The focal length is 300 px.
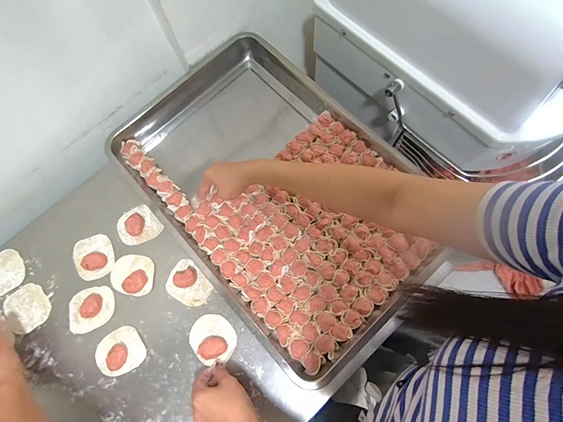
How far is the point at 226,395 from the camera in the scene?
417 millimetres

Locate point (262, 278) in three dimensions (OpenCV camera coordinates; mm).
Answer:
(-32, 114, 507)

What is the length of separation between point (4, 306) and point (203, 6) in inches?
26.12

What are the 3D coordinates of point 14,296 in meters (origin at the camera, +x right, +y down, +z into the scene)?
(-0.494, 0.159, 0.552)

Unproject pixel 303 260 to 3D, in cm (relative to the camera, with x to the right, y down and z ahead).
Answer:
(3.7, 8.5, 51.3)

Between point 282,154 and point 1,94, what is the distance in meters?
0.481

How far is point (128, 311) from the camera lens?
531 millimetres

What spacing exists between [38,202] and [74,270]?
175mm

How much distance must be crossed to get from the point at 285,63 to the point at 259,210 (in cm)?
31.3

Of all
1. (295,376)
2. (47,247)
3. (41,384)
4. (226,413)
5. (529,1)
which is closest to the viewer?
(226,413)

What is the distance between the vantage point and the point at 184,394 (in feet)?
1.606

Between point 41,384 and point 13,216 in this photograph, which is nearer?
point 41,384

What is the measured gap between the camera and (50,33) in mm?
483

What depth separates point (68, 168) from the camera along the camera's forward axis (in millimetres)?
607

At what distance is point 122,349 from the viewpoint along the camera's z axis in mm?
502

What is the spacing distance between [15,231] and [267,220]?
1.708 ft

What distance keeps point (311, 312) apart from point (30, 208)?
59.4cm

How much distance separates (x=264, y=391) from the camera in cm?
48.5

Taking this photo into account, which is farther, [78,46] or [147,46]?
[147,46]

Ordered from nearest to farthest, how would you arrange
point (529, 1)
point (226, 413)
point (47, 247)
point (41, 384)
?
point (226, 413) → point (41, 384) → point (47, 247) → point (529, 1)

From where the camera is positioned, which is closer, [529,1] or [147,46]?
[147,46]

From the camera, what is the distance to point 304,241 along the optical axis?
0.519m

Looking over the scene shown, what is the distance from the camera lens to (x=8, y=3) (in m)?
0.438
